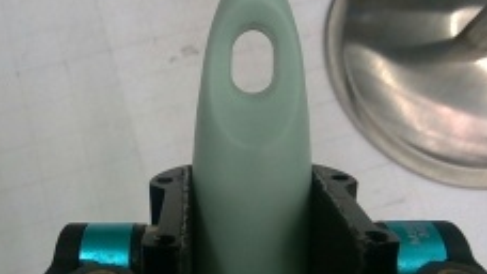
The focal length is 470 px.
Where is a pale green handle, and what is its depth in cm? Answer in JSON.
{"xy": [253, 142], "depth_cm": 8.6}
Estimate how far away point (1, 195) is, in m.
0.219
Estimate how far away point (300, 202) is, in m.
0.090
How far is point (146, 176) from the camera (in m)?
0.222
